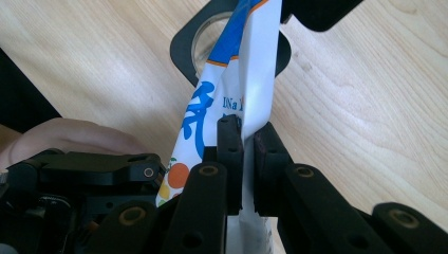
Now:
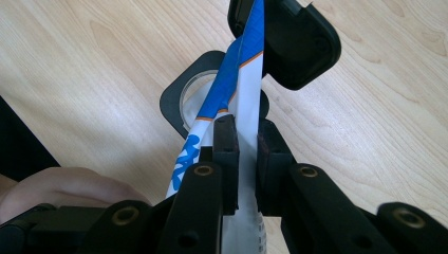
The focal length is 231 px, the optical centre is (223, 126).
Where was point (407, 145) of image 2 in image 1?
[436, 107]
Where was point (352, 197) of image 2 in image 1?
[370, 161]
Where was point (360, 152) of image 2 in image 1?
[383, 114]
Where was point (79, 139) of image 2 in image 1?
[86, 96]
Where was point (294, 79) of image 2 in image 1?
[322, 18]
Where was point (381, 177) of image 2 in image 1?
[404, 141]
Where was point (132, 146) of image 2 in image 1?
[141, 104]
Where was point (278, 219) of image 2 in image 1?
hidden
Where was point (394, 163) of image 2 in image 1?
[420, 126]
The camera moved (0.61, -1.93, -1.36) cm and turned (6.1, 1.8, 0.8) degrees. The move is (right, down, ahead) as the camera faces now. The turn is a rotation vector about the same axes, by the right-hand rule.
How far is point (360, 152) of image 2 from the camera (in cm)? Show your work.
Same point in image 1: (383, 114)
Lens distortion: small
Corrected for the turn = (383, 114) rotated by (-6.1, -1.8, -0.8) degrees = (372, 136)
Disparity in y = 136 - 152 = -16 px
Pixels from centre = 136 - 126 = 10 px
Depth = (focal length × move down - pixels from centre × move ahead) / disparity = (231 × (-1.93) - 10 × (-1.36)) / (-16) = (-445.83 - (-13.6)) / (-16) = -432.23 / (-16) = 27.0 cm
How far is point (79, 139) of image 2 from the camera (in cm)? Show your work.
Same point in image 1: (86, 96)
Lens distortion: small
Corrected for the turn = (86, 96) rotated by (-6.1, -1.8, -0.8) degrees = (77, 122)
Disparity in y = 122 - 139 = -17 px
Pixels from centre = 122 - 126 = -4 px
Depth = (focal length × move down - pixels from centre × move ahead) / disparity = (231 × (-1.93) - (-4) × (-1.36)) / (-17) = (-445.83 - 5.44) / (-17) = -451.27 / (-17) = 26.5 cm
